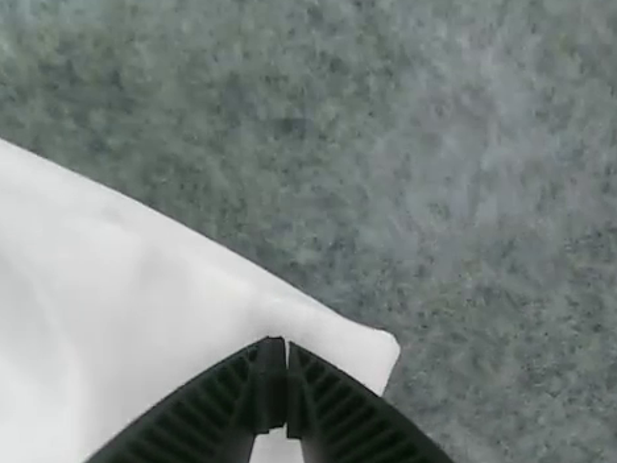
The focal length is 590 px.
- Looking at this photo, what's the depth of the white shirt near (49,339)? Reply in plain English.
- Depth: 12.7 cm.
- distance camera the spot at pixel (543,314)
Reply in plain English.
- I'd say 13.8 cm.
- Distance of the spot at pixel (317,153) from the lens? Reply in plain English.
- About 13.3 cm from the camera.
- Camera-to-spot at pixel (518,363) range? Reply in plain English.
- Somewhere near 13.9 cm.
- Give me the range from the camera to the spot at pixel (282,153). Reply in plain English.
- Estimated at 13.3 cm.
